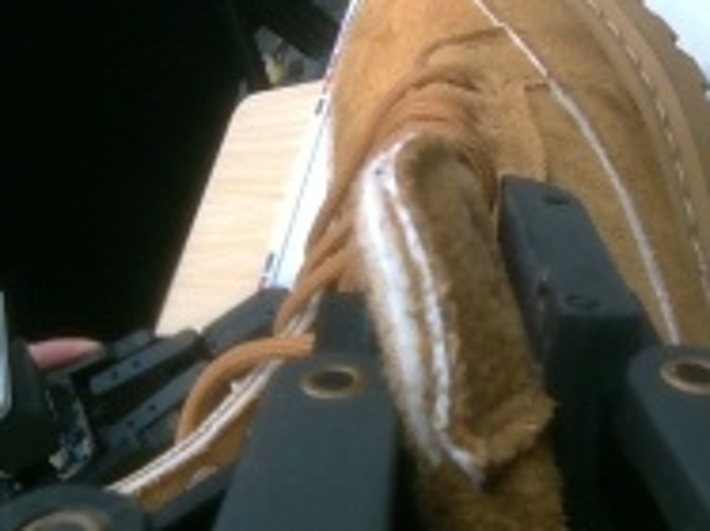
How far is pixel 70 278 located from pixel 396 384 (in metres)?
1.504

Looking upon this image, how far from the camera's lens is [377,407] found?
7.1cm

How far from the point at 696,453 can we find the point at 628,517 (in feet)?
0.047

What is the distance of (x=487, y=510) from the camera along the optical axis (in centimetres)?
7.2

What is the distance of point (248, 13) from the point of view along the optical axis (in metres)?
1.574

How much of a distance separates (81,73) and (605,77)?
56.41 inches

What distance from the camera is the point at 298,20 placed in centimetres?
164.2

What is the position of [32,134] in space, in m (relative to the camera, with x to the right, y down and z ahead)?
(-0.549, -0.226, 1.419)

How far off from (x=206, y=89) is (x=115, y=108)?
186 millimetres

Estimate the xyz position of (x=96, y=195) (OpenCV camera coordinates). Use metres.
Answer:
(-0.463, -0.129, 1.503)

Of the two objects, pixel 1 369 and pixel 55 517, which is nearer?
pixel 55 517

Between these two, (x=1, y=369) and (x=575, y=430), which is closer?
(x=575, y=430)

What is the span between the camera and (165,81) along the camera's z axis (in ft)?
5.083

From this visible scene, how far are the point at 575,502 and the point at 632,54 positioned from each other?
11.6cm

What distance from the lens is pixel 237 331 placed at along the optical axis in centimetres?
34.1

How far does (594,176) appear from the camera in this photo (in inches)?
5.34

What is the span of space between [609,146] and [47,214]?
4.715 feet

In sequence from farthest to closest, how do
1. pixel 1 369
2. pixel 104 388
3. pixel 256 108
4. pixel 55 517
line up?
1. pixel 256 108
2. pixel 104 388
3. pixel 1 369
4. pixel 55 517

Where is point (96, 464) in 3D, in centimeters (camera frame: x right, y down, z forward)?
(-9.6, 7.4, 32.1)

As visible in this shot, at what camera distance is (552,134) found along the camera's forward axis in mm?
139

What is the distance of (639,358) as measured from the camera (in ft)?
0.244

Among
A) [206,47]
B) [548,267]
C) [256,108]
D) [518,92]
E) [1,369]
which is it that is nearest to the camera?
[548,267]

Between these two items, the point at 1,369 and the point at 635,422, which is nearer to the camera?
the point at 635,422
